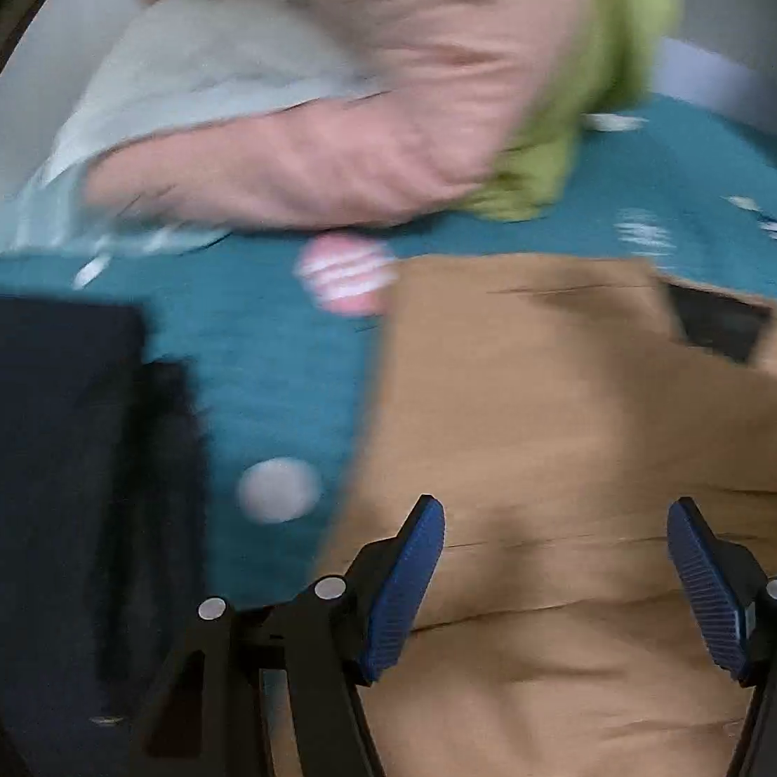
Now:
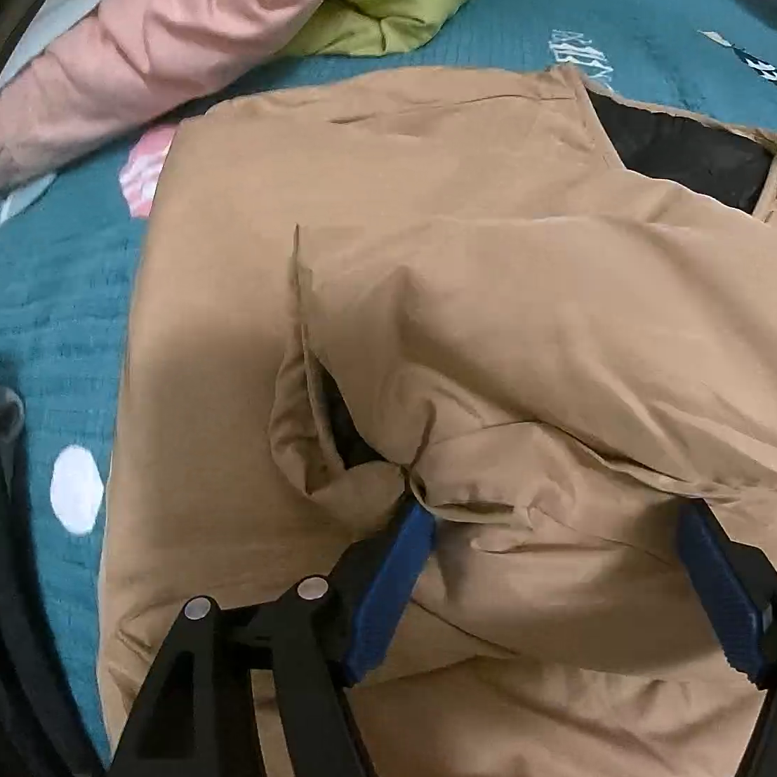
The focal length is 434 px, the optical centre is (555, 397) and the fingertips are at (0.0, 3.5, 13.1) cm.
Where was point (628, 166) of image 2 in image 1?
[679, 334]
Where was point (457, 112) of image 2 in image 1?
[582, 294]
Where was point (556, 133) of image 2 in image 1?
[636, 313]
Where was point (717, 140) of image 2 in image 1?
[735, 309]
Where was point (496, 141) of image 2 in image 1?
[601, 318]
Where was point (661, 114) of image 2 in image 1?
[702, 291]
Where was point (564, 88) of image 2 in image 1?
[641, 278]
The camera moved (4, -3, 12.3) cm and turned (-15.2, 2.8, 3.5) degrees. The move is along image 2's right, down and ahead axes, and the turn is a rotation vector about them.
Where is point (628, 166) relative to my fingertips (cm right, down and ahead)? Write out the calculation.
Match in image 1: (679, 334)
Lens distortion: too large to triangulate
Depth ≈ 18.3 cm
Right of the camera ≈ 3.5 cm
Down from the camera ≈ -10.9 cm
From the fingertips = (right, down, depth) - fingertips = (3.5, -10.9, 18.3) - (0.0, 3.5, 13.1) = (3.5, -14.4, 5.2) cm
Between the fingers? no
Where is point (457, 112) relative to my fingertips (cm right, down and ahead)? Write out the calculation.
Match in image 1: (582, 294)
Lens distortion: too large to triangulate
Depth ≈ 16.0 cm
Right of the camera ≈ -4.4 cm
Down from the camera ≈ -12.7 cm
From the fingertips = (right, down, depth) - fingertips = (-4.4, -12.7, 16.0) - (0.0, 3.5, 13.1) = (-4.4, -16.2, 2.9) cm
Between the fingers? no
